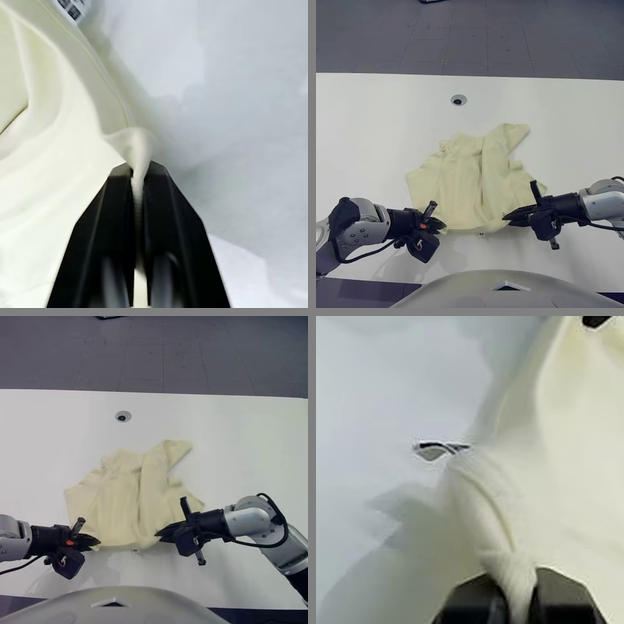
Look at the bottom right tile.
Now determine: the spot at x=498, y=554 or the spot at x=533, y=326, which is farther from the camera?
Answer:
the spot at x=533, y=326
Depth estimate for the spot at x=526, y=364, please.
Answer:
19 cm
Depth check: is the spot at x=329, y=358 in front of the spot at x=544, y=576 from the camera's point of view? (Y/N)
Answer:
N
Looking at this photo, what's the depth of the spot at x=522, y=321?
Answer:
21 cm
